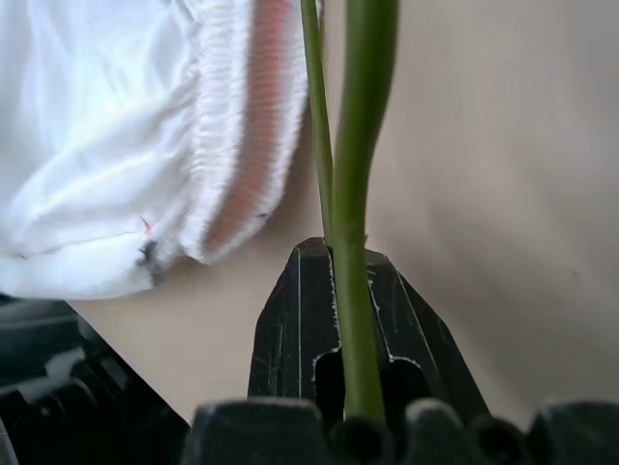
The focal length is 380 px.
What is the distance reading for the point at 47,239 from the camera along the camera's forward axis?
0.842ft

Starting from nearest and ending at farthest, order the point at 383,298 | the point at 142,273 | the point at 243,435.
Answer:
1. the point at 243,435
2. the point at 383,298
3. the point at 142,273

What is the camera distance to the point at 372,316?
6.4 cm

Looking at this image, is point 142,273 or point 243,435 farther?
point 142,273

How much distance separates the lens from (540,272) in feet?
0.338

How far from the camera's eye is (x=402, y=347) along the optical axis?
6.1 centimetres

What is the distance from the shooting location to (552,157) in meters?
0.100

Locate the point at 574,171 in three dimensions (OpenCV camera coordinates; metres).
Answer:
(0.068, -0.014, 0.097)

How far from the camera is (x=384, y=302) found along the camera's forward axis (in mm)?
67

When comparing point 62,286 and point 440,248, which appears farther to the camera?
point 62,286

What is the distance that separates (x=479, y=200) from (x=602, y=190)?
0.028 m

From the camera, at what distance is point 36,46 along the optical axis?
0.260 m

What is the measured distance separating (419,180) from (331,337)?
0.242 feet

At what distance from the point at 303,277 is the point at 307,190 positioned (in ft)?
0.227

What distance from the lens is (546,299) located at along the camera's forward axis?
0.102 metres

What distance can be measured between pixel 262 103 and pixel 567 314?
0.119 metres

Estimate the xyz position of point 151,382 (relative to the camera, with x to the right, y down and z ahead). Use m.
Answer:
(-0.082, 0.081, 0.200)

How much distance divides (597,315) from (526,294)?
0.053 ft

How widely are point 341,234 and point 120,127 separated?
6.77 inches

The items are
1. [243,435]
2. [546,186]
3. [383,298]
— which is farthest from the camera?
[546,186]

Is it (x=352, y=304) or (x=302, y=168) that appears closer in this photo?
(x=352, y=304)

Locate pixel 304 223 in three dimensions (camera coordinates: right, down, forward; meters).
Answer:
(-0.001, -0.002, 0.136)

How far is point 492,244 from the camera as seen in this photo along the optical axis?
109 millimetres
